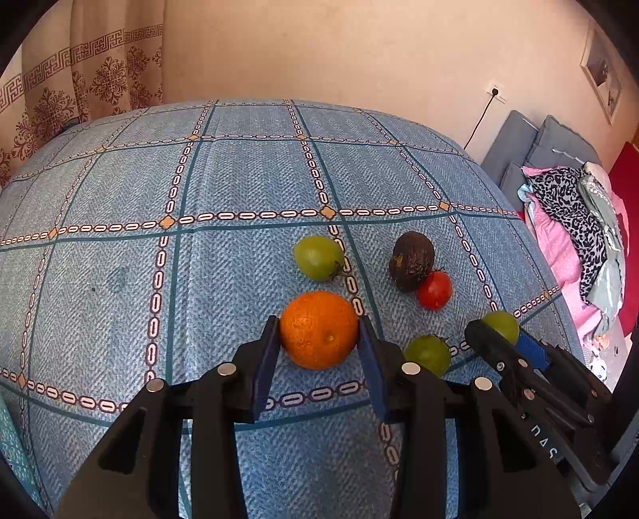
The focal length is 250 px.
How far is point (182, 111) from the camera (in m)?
0.275
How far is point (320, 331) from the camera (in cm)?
10.7
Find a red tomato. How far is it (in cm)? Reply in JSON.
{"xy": [435, 290], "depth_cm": 14.9}
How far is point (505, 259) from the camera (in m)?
0.209
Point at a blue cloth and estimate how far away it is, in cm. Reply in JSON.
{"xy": [151, 229], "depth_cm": 15.3}
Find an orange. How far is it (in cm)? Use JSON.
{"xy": [318, 323], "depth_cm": 10.7}
